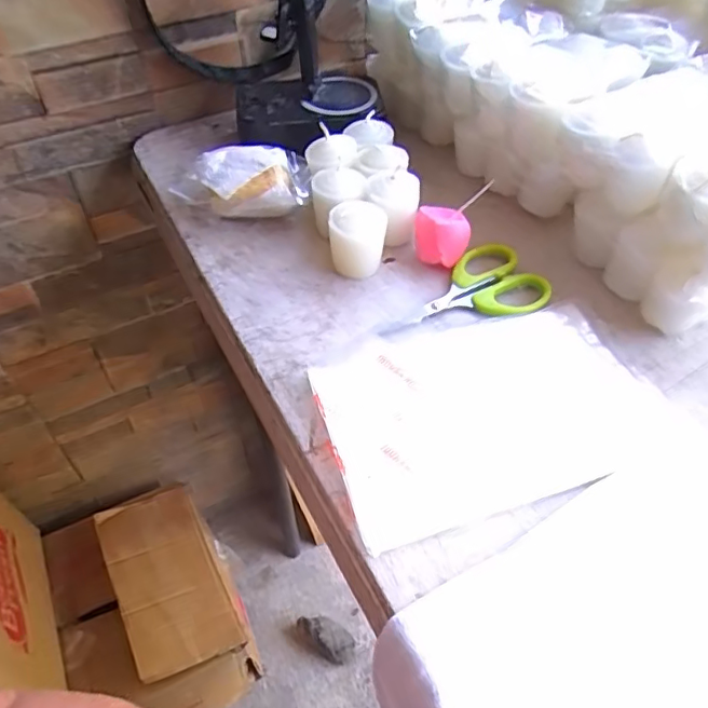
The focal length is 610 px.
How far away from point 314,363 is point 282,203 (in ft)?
0.421

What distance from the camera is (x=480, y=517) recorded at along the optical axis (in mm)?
299

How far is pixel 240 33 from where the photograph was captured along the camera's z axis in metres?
0.541

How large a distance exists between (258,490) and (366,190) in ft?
2.590

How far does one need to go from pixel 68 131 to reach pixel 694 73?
0.499 meters

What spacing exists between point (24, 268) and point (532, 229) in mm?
483

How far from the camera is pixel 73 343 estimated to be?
0.692 meters

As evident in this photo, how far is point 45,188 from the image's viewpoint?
1.835 feet

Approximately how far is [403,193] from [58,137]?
33.3cm

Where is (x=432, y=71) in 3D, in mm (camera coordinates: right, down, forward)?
(60, -215, 463)

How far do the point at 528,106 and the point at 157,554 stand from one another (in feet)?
2.397

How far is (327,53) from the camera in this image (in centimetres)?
60.8

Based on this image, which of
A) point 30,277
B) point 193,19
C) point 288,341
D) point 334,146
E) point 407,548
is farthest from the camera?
point 30,277

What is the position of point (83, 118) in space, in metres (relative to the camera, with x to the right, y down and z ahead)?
(-0.238, -0.208, 0.534)

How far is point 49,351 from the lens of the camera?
684 millimetres

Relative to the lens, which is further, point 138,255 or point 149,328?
point 149,328

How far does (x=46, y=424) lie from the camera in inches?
29.76

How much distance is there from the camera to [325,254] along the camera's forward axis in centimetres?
42.4

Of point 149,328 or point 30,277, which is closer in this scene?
point 30,277

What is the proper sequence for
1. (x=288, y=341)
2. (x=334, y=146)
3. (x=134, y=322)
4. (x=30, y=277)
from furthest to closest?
(x=134, y=322)
(x=30, y=277)
(x=334, y=146)
(x=288, y=341)

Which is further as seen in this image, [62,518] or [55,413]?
[62,518]

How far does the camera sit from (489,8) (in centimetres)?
48.8

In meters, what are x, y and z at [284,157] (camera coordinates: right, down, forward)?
(-0.053, -0.149, 0.458)
